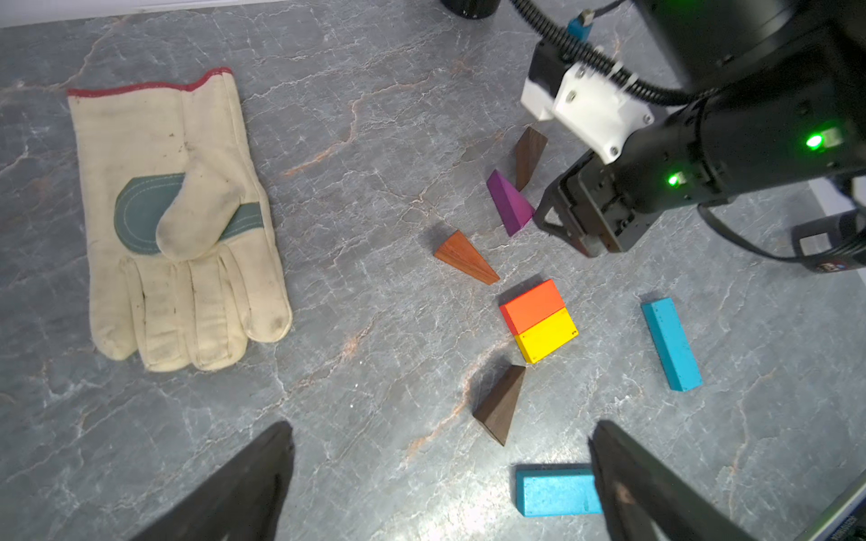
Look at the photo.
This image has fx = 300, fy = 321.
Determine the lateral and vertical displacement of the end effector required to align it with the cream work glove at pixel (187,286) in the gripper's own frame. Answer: Move the gripper 7.9 inches left and 1.4 inches down.
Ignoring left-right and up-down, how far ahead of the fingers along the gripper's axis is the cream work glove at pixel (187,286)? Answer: 5.9 inches along the approach axis.
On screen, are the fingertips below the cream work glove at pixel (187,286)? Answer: Yes.
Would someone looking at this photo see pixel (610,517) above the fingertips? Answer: No.
